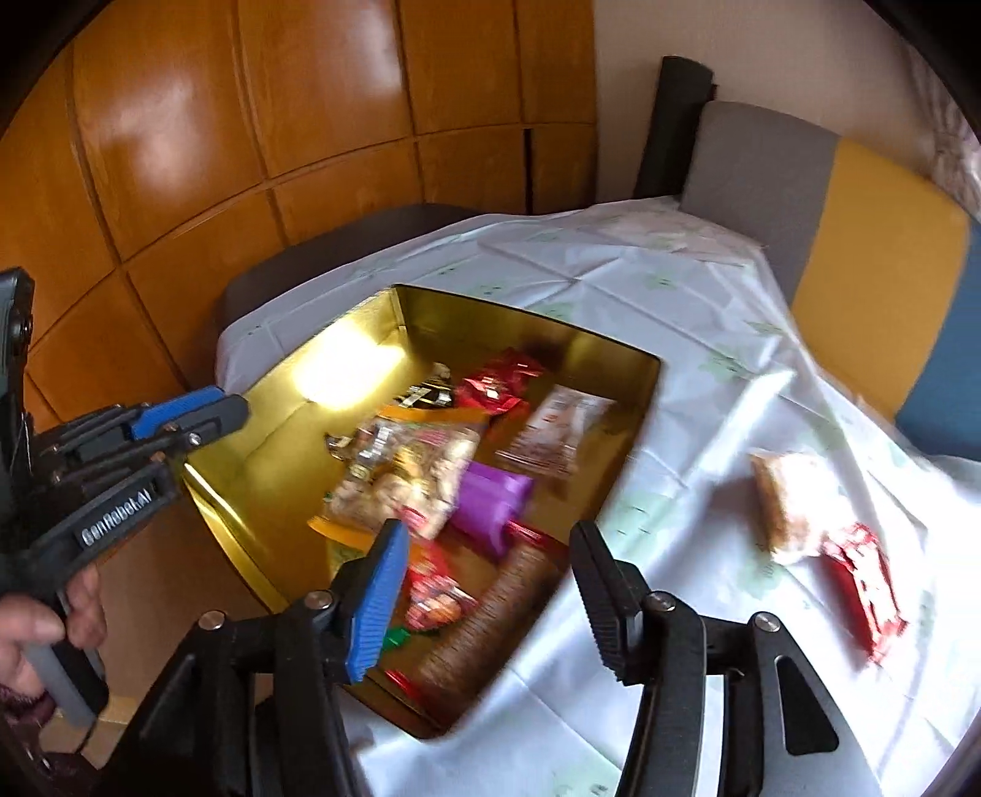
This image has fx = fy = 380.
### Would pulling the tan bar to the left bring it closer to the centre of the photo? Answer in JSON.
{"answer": "yes"}

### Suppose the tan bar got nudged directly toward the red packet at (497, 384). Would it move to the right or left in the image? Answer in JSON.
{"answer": "left"}

